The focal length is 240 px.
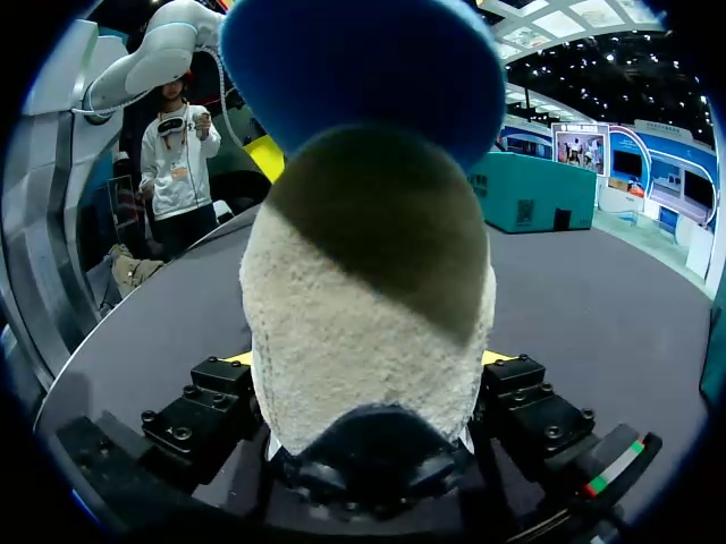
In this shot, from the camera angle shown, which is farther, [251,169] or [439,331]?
[251,169]

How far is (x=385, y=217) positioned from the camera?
5.1cm

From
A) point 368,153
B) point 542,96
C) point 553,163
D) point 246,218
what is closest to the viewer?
point 368,153

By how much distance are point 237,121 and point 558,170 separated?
2791mm

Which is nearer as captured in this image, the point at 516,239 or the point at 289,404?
the point at 289,404

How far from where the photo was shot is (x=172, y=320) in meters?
0.18

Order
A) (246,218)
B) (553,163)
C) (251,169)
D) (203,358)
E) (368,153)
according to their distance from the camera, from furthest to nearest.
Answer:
(251,169) > (246,218) > (553,163) > (203,358) > (368,153)

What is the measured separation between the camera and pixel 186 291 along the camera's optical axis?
0.24 m

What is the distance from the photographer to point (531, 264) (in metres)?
0.25

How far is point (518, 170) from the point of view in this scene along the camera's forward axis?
12.69 inches

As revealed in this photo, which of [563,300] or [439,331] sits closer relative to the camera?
[439,331]

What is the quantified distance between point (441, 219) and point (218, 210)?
6.651ft

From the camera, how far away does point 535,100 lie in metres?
4.41

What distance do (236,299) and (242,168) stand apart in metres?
2.54

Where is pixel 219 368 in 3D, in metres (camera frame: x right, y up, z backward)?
(-0.053, -0.039, -0.068)

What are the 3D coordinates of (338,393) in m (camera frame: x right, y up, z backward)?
(-0.007, -0.031, -0.050)

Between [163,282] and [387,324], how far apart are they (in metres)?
0.38

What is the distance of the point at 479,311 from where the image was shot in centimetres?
5.6

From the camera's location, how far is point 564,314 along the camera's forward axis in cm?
15.8

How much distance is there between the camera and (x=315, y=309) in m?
0.05

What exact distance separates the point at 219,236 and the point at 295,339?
0.54 m

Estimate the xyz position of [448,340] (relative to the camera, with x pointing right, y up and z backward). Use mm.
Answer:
(19, -19, -53)

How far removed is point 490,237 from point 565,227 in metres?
0.21
